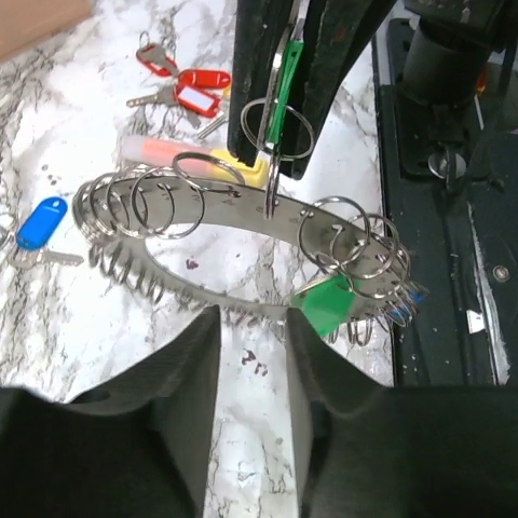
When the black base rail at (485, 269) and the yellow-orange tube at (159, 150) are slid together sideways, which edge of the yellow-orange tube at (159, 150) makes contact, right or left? Right
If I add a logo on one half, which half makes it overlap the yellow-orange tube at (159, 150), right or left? Left
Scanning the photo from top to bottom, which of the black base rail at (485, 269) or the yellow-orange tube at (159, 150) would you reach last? The black base rail
